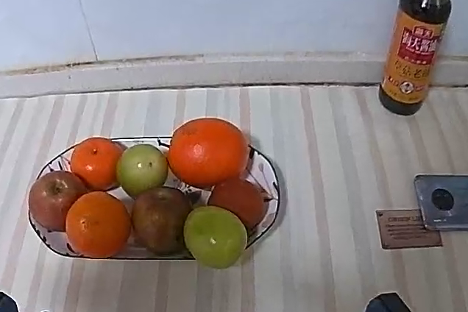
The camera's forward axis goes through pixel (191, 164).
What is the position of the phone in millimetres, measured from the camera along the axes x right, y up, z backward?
[305, -38, -467]

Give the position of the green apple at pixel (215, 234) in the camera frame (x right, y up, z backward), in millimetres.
[22, -56, -404]

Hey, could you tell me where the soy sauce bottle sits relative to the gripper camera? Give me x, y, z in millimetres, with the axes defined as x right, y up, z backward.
[262, 182, -440]

